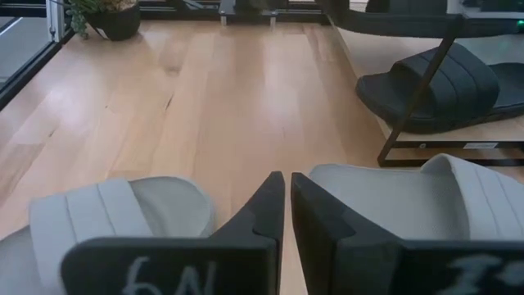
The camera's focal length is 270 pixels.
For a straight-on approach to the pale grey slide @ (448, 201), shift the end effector 16.6 cm to the right and 8.1 cm down.
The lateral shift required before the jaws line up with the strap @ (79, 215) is 15.1 cm to the left.
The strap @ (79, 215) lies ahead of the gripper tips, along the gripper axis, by 7.5 cm.
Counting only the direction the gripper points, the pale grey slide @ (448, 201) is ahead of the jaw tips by 12.0 cm.
